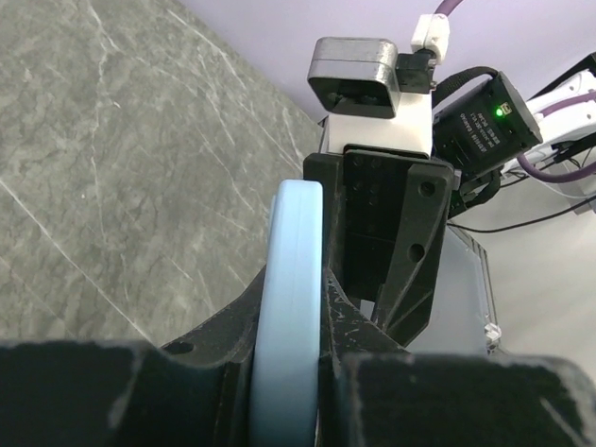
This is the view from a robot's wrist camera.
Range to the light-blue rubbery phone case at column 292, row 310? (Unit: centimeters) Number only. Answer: 8.5
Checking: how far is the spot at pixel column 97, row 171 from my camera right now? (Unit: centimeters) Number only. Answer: 41.7
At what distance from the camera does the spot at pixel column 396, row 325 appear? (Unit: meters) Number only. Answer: 0.220
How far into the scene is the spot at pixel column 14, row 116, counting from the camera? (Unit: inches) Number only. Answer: 15.2
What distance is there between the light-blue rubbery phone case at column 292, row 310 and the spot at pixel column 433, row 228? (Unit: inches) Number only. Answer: 5.4
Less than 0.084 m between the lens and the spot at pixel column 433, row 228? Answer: no
